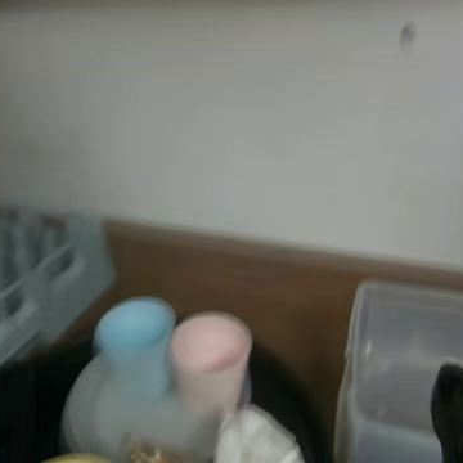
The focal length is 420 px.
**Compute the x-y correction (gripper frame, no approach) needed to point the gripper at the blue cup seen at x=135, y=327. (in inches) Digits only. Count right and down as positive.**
[-4.2, 8.5]

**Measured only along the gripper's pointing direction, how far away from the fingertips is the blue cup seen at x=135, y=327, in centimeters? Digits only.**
30.0

